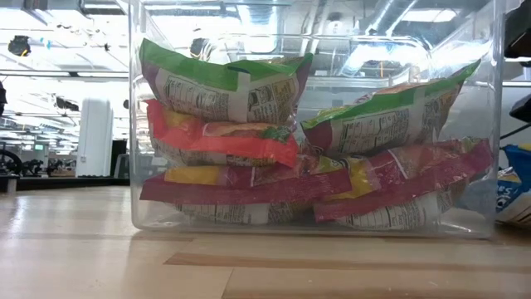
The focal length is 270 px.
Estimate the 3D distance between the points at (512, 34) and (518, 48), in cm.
1.3
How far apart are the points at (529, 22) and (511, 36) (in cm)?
2.3
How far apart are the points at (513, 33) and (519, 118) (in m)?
0.10
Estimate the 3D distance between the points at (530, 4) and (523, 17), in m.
0.009
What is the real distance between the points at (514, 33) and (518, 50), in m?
0.02
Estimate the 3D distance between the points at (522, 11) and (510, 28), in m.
0.02
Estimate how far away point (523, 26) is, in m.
0.21
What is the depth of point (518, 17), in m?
0.22
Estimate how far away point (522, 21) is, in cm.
21.0
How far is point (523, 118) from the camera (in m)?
0.28
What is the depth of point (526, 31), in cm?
20.2
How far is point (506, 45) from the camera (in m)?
0.23
